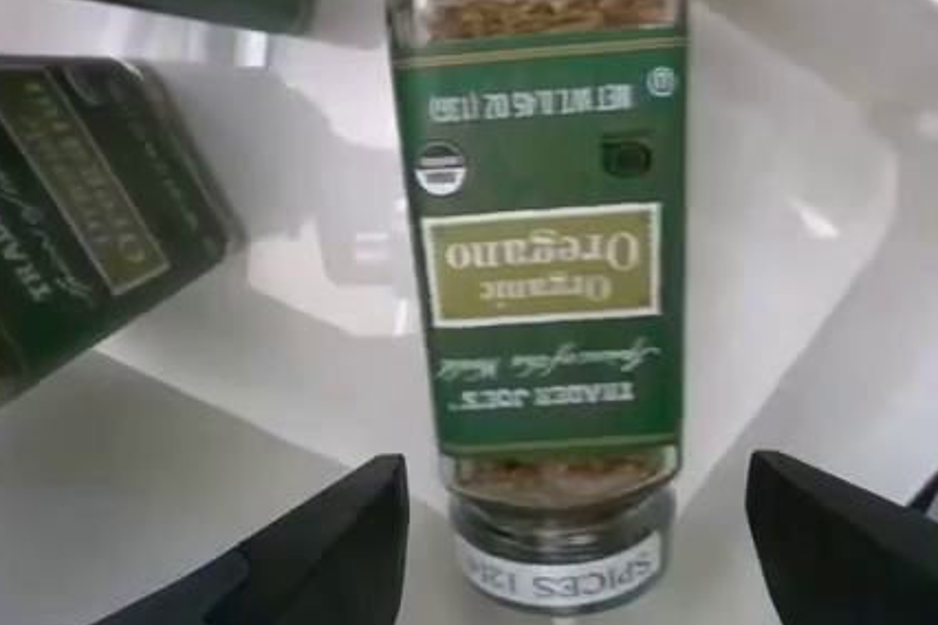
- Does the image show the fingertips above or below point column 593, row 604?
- above
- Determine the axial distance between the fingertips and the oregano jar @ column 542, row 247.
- about 10 millimeters
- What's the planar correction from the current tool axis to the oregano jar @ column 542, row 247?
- 4 millimeters to the left / 35 millimeters up
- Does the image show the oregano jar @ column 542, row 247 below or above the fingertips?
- above
